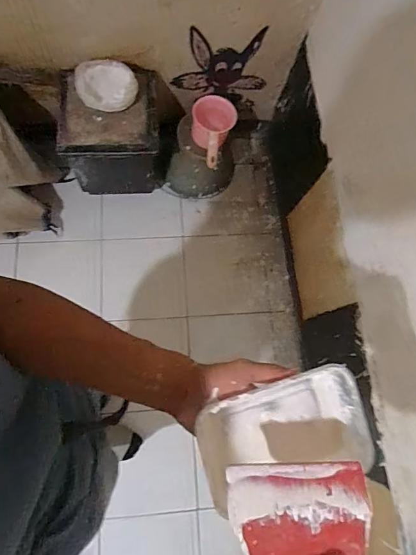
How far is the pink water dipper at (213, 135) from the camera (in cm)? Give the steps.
Opposite edges: (212, 94), (212, 169)
True size ≈ 24.1 cm
Apparent size = 169 - 94 = 75 px
Focal length ≈ 400 px
Depth = focal length · true size / apparent size = 400 · 24.1 / 75 = 128.5 cm
